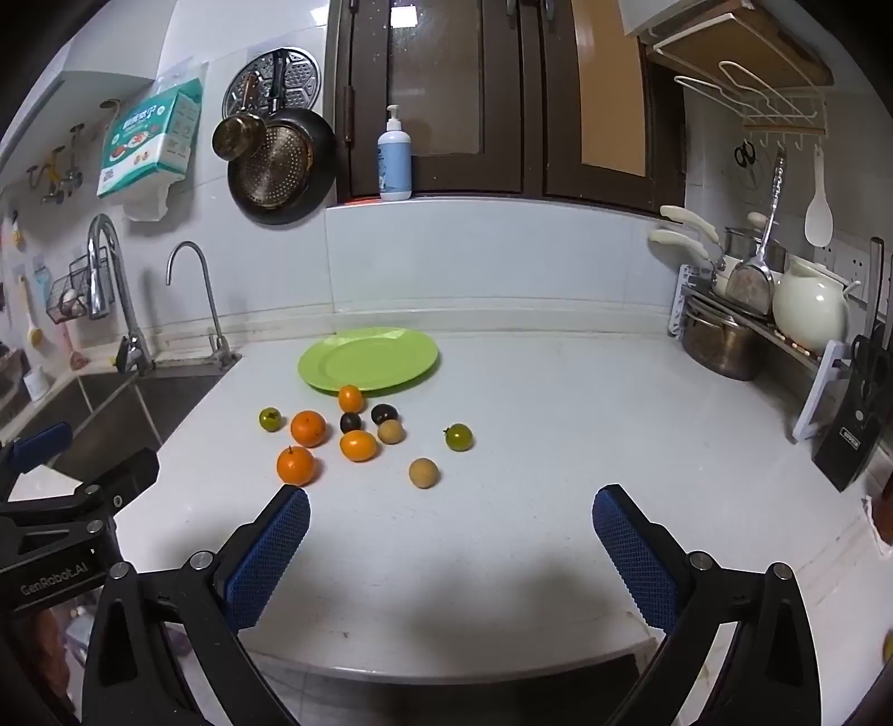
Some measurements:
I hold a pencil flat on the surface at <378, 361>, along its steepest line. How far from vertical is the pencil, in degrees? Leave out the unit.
89
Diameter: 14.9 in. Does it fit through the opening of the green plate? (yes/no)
no
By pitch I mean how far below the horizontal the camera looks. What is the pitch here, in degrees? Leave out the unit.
27
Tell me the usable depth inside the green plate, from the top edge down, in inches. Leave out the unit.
0.6
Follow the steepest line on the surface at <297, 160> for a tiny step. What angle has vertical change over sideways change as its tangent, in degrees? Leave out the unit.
87
